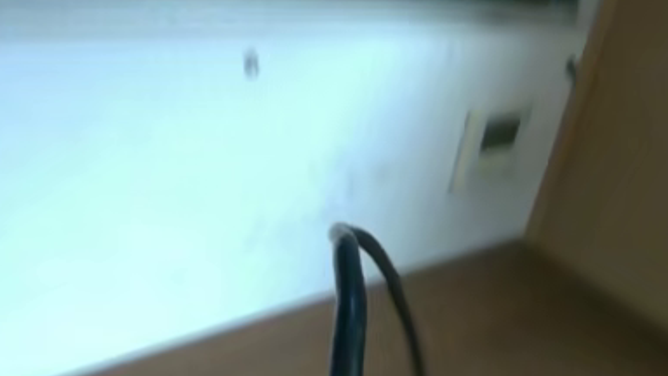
<question>Distance of pixel (566, 329) relative to pixel (566, 129)? Give it in millimeters. Roughly is fine.</question>
<answer>336 millimeters.</answer>
<question>farther from camera: pixel (235, 164) than pixel (273, 265)?</question>
<answer>Nope.</answer>
<question>Find the distance between pixel (273, 265) and pixel (75, 122). Give it in millimeters. Roughly is fine.</question>
<answer>295 millimeters.</answer>
<question>What's the distance between pixel (235, 164) and pixel (348, 204)? Give it in millimeters. Roughly is fine.</question>
<answer>181 millimeters.</answer>
<question>In this picture, how far from the camera is pixel (566, 329)? Give it in millimeters. Roughly is fine.</question>
<answer>791 millimeters.</answer>
<question>How far does the camera sit from pixel (348, 204)? Give it in millimeters. Roughly is fine.</question>
<answer>730 millimeters.</answer>
<question>how far away is pixel (75, 122) from the camera in this shot
Give it in millimeters. Roughly is fine.</question>
<answer>495 millimeters.</answer>
<question>What's the range from the camera to pixel (2, 335)? Give it in millimeters. Roughly is fine.</question>
<answer>538 millimeters.</answer>
